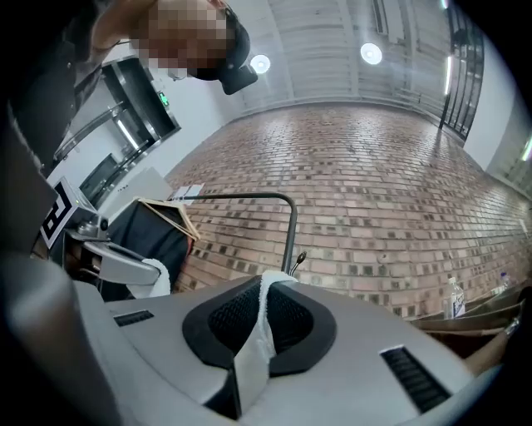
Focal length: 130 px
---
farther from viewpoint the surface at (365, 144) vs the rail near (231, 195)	the surface at (365, 144)
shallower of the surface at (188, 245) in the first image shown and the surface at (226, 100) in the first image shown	the surface at (188, 245) in the first image shown
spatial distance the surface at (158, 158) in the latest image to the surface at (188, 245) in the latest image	2.2m
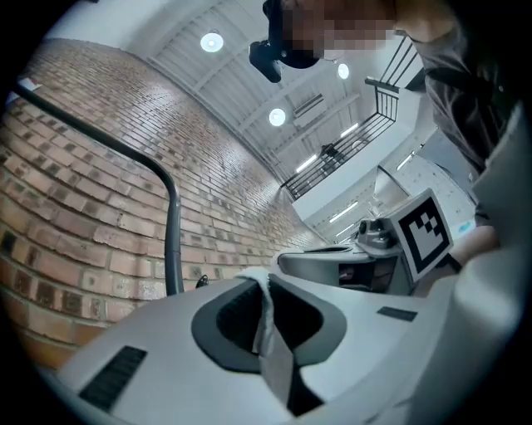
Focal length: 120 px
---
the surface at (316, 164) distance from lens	3.8m
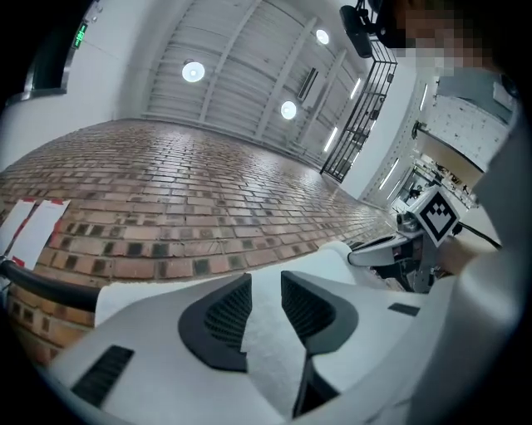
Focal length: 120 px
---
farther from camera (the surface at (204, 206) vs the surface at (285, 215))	the surface at (285, 215)
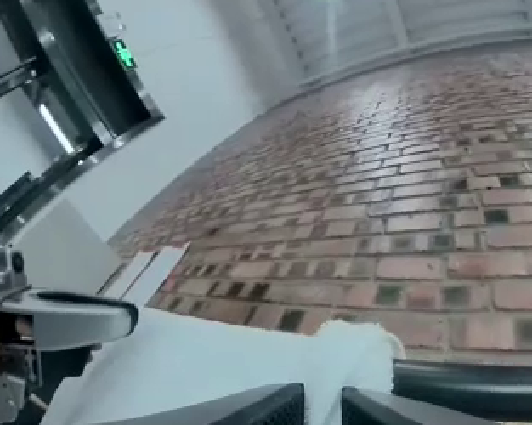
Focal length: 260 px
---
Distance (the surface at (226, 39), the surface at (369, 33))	2.0m
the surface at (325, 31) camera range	3.5m
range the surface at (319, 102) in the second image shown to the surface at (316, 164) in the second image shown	2.6m
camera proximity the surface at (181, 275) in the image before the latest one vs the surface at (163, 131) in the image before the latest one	the surface at (181, 275) in the image before the latest one
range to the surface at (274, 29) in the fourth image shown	3.6m
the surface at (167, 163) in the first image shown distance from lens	2.0m
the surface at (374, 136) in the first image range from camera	1.0m
